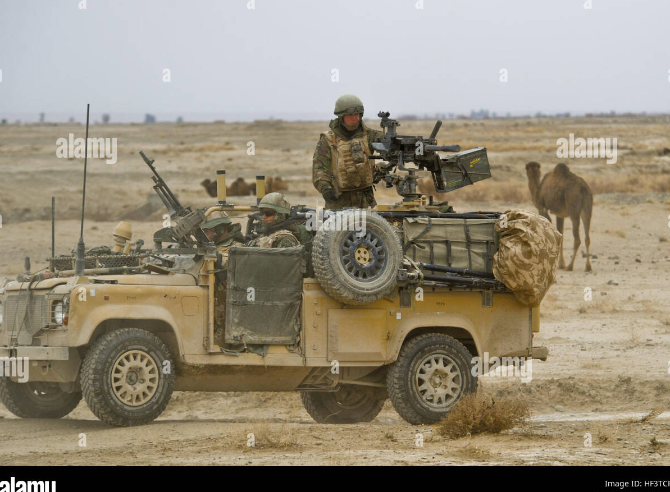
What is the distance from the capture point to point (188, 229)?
1099 cm

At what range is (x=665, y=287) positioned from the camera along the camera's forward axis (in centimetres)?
2251

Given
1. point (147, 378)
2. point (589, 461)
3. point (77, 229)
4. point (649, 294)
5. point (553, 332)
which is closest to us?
point (589, 461)

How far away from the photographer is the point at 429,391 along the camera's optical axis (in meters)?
11.4

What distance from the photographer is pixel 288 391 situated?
11232 mm

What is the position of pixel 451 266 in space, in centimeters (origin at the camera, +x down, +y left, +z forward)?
(20, -114, 1129)

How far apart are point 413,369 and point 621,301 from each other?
1052cm

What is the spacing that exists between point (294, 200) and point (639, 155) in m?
28.6

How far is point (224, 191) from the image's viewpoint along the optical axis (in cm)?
1189

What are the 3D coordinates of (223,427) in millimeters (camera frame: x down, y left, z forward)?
(1770, 1085, 11193)

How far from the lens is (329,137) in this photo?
39.5 ft

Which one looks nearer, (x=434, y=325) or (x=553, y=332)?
(x=434, y=325)

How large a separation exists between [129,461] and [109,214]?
24.4 m

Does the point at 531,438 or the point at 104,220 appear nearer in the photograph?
the point at 531,438

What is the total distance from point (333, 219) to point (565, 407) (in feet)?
16.1

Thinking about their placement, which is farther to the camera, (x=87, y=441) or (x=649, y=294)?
(x=649, y=294)

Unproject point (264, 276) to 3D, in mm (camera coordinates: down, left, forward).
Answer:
(288, 660, 10703)

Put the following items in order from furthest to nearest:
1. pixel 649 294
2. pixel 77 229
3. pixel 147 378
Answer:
pixel 77 229 → pixel 649 294 → pixel 147 378

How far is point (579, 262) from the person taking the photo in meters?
26.8

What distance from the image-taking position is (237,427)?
1108 centimetres

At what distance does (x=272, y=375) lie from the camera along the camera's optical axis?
36.1 ft

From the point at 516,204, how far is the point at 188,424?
24244 millimetres

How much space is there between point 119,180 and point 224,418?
99.8 feet
